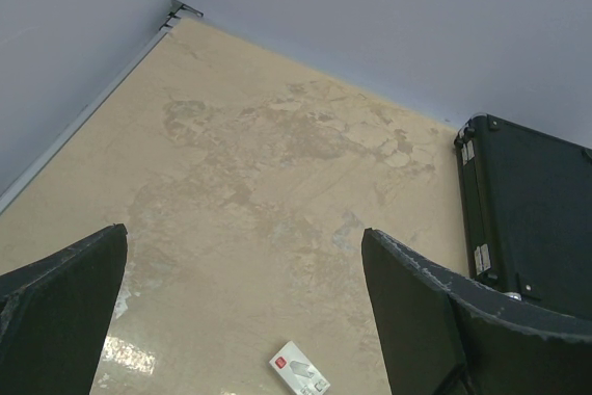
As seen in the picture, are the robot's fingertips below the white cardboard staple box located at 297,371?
No.

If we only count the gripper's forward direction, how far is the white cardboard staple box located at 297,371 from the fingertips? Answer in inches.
Close to 1.1 in.

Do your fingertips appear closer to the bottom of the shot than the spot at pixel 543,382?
No.

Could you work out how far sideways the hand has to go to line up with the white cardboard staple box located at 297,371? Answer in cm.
About 3.7 cm right, I think.

